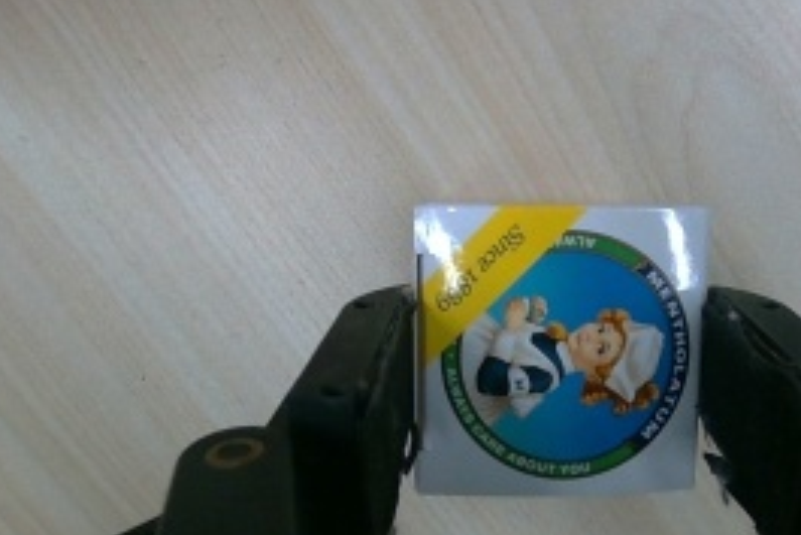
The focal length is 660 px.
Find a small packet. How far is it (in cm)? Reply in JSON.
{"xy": [560, 288], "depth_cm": 10.3}
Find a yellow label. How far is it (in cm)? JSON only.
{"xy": [521, 231], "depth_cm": 10.3}
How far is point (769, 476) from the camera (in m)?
0.081
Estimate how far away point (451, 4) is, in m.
0.149
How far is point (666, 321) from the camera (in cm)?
10.3
